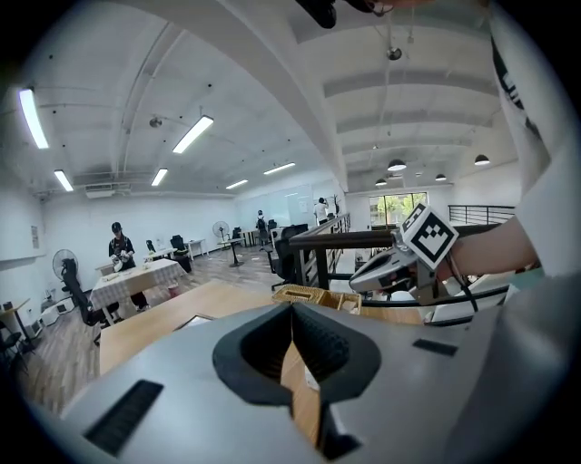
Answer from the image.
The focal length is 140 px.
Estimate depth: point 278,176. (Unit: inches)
229.8 inches.
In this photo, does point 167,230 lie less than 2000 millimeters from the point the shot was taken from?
No.
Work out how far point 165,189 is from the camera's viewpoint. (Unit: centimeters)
418.4 centimeters.
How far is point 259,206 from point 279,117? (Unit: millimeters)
3960 millimeters.
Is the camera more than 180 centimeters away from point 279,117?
Yes.
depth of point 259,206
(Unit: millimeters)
6311 millimeters.
